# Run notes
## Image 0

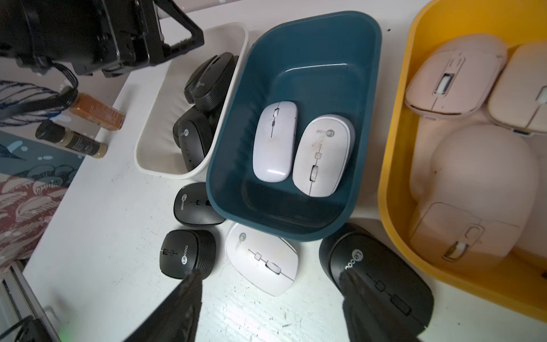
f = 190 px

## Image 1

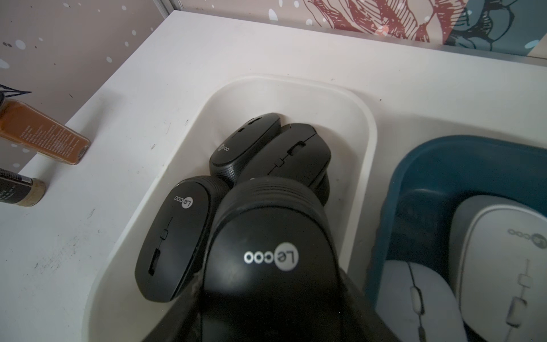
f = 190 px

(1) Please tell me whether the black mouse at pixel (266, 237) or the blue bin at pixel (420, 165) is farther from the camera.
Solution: the blue bin
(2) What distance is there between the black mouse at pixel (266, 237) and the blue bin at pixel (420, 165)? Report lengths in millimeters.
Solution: about 136 mm
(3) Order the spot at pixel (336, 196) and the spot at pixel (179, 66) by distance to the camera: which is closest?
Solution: the spot at pixel (336, 196)
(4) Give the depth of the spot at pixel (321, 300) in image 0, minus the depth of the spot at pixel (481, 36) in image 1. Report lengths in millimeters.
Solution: -51 mm
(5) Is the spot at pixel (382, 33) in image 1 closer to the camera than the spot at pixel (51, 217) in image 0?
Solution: yes
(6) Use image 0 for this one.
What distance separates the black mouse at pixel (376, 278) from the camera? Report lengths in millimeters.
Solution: about 164 mm
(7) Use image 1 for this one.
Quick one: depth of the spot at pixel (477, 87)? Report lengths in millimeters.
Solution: about 215 mm
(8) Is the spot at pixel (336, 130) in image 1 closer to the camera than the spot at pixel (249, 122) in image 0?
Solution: yes
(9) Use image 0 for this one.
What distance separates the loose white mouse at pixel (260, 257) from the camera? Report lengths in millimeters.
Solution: about 209 mm
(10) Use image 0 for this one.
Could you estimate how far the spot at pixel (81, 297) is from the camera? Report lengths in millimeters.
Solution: about 341 mm
